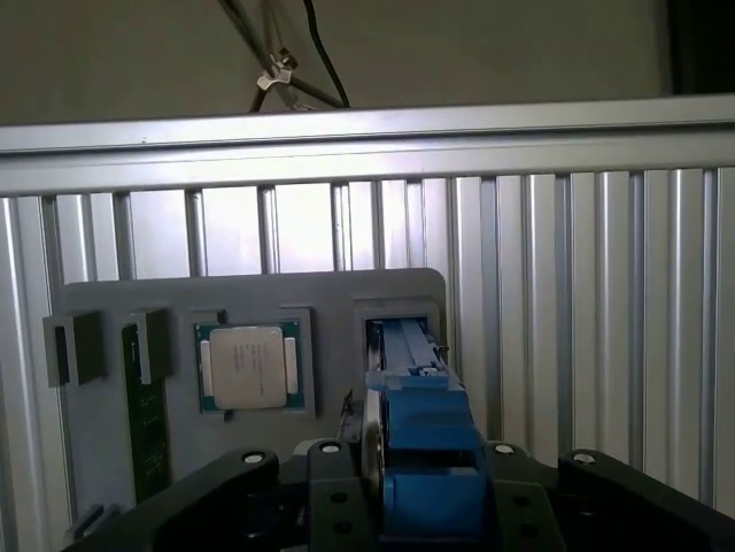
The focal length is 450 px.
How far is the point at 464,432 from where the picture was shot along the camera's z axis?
0.335ft

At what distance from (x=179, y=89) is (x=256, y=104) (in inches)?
14.87

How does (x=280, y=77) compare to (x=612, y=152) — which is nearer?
(x=612, y=152)

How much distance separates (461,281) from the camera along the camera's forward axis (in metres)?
0.246

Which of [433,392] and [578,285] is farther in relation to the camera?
[578,285]

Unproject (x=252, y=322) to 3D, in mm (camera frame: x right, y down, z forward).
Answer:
(-61, 23, 235)

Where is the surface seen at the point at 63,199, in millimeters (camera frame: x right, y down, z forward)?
(-166, -43, 242)

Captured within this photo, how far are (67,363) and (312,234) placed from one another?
0.456 ft

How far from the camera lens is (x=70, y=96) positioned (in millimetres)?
1023

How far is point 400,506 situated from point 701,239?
242 mm

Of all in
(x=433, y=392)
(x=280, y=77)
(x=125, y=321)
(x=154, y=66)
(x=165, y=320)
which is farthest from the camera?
(x=154, y=66)

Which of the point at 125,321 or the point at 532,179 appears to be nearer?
the point at 125,321

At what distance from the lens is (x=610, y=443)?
0.251 metres

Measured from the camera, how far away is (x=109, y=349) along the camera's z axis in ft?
0.778

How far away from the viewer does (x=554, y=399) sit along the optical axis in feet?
0.819

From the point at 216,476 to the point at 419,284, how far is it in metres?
0.163

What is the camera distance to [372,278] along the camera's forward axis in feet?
0.781

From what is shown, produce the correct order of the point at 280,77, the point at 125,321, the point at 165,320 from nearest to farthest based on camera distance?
1. the point at 125,321
2. the point at 165,320
3. the point at 280,77

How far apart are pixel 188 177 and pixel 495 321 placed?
18.4 centimetres

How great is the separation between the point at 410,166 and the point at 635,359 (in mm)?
165

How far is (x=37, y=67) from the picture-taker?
1026 mm

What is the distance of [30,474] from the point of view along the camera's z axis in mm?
253

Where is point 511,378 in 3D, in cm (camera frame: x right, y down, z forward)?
(7.9, 5.6, 24.9)
